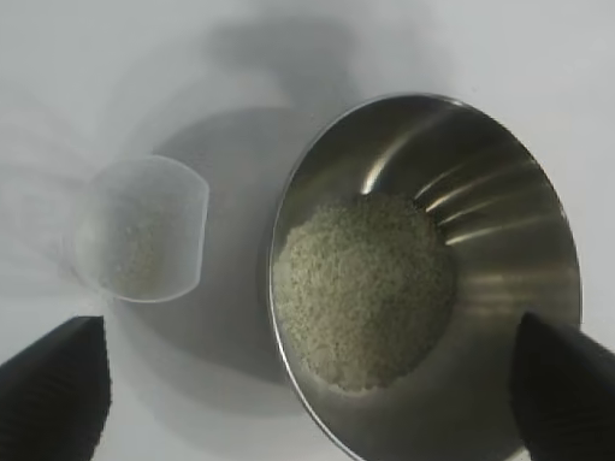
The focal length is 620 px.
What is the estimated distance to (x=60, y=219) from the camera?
322 millimetres

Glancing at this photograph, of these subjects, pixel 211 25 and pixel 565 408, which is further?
pixel 211 25

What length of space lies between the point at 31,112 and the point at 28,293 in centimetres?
9.1

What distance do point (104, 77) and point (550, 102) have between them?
0.32 meters

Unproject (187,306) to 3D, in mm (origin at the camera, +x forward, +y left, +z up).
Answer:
(345, 66, -42)

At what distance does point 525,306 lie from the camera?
35.8 centimetres

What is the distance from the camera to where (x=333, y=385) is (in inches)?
13.86

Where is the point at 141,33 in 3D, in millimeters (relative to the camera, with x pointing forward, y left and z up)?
(342, 91, 109)

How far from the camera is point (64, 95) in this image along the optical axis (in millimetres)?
324

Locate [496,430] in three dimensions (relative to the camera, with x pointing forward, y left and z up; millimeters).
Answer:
(323, -97, -103)

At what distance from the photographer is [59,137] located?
12.70 inches

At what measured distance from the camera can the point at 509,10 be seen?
0.45m

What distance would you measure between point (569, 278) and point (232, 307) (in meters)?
0.19

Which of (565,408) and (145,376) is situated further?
(145,376)

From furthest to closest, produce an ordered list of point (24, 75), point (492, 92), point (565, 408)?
point (492, 92), point (24, 75), point (565, 408)

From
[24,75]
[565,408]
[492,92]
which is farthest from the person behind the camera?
[492,92]

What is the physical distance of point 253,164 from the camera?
366 millimetres

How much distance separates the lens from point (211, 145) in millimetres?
356

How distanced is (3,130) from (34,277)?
7.5 cm

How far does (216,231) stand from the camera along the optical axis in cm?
35.5

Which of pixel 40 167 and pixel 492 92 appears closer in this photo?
pixel 40 167

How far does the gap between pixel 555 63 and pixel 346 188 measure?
8.54 inches

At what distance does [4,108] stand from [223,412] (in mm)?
194
